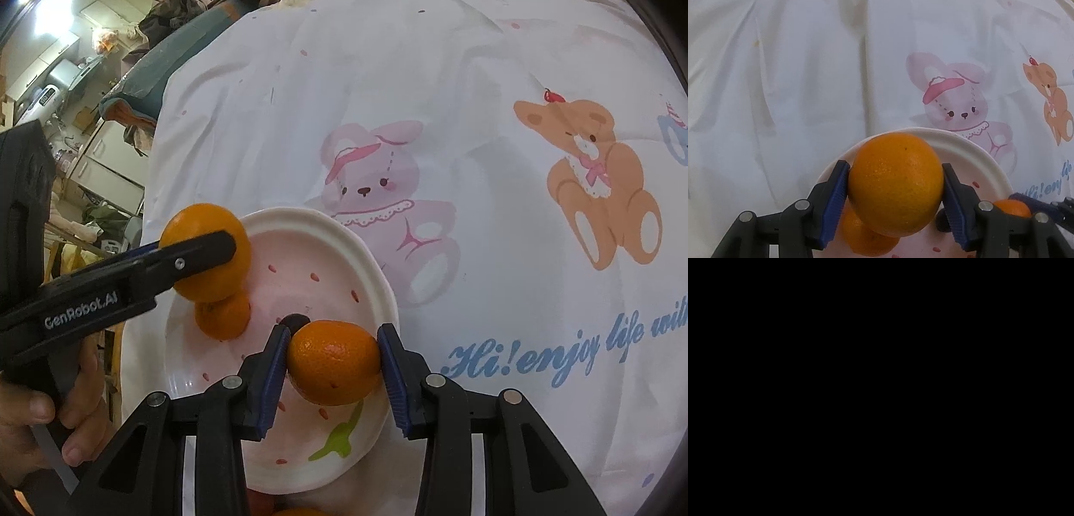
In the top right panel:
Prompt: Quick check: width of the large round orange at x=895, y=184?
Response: Approx. 49 mm

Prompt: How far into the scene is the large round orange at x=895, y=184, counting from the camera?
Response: Approx. 88 mm

